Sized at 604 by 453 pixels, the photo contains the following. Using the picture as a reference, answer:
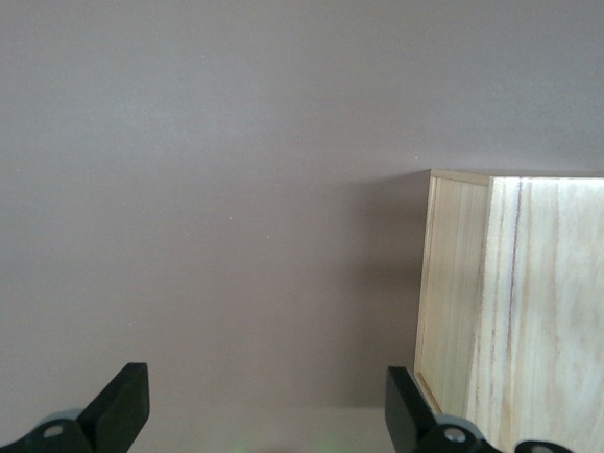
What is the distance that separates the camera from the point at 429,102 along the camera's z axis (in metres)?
0.611

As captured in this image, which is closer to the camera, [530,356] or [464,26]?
[530,356]

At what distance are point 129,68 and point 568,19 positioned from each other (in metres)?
0.642

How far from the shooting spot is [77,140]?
61.8cm

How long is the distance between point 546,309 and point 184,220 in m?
0.506

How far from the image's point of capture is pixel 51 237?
2.111 feet

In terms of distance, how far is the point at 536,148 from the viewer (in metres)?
0.623

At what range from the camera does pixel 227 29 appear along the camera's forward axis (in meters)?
0.592

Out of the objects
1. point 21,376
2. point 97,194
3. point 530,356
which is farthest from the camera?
point 21,376

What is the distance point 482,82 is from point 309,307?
43.3 cm

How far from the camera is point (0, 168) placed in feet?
2.050

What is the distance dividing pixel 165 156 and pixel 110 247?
0.579 ft

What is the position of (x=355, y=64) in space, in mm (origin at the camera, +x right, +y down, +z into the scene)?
(78, -238, 601)

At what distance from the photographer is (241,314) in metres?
0.665

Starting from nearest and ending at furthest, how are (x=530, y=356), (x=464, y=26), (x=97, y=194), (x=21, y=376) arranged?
(x=530, y=356)
(x=464, y=26)
(x=97, y=194)
(x=21, y=376)

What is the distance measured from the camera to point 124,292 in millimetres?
659

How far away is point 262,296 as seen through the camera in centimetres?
66.0

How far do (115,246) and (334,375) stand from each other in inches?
16.61

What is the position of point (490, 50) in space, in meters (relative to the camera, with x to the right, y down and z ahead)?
(0.275, -0.257, 0.599)

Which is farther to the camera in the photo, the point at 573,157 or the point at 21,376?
the point at 21,376

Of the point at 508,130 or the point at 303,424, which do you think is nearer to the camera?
the point at 508,130

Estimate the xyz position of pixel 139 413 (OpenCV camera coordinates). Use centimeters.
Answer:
(-5.8, 6.7, 14.0)

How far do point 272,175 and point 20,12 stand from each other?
438mm
